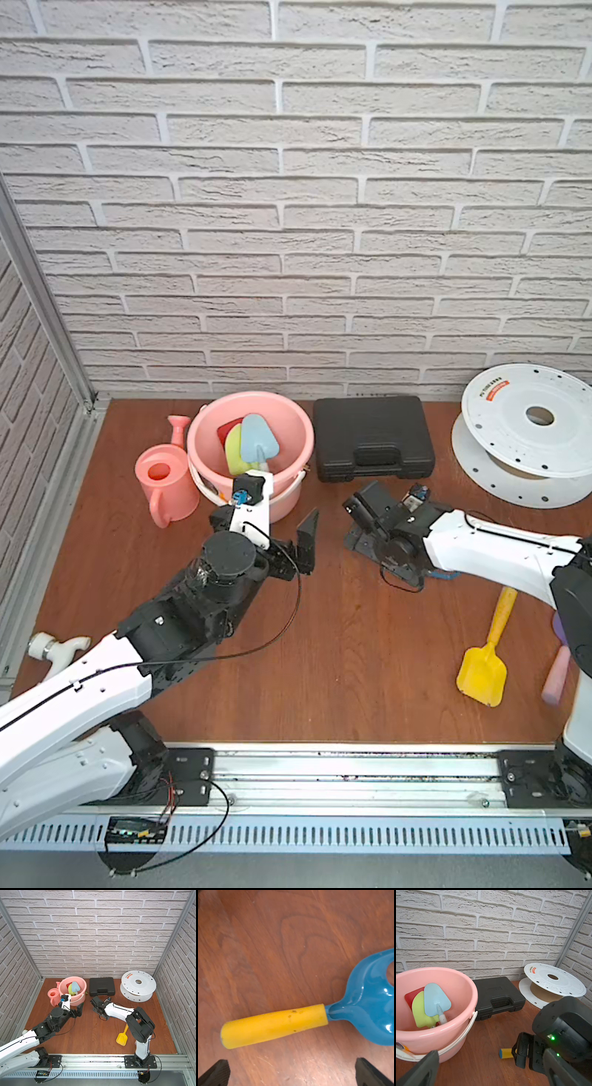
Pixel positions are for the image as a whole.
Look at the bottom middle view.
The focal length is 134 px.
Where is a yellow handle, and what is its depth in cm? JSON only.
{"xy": [273, 1026], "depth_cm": 12.0}
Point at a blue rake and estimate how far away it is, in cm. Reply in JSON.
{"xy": [375, 1008], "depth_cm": 11.2}
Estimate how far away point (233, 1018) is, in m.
0.154
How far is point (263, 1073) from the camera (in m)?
0.148
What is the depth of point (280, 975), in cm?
13.9
